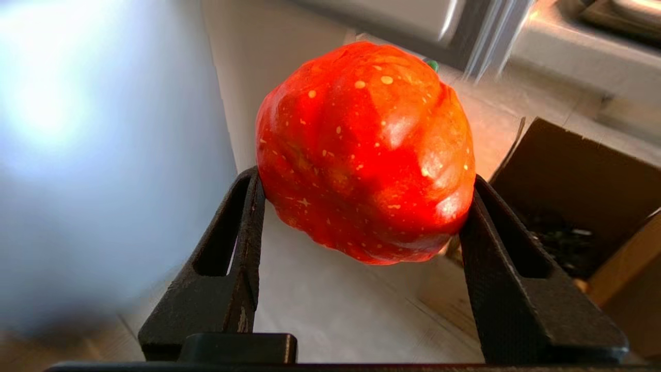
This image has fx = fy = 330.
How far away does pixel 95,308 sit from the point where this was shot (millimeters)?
about 823 millimeters
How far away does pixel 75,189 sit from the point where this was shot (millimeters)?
about 634 millimeters
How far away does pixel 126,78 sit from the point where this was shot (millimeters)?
about 599 millimeters
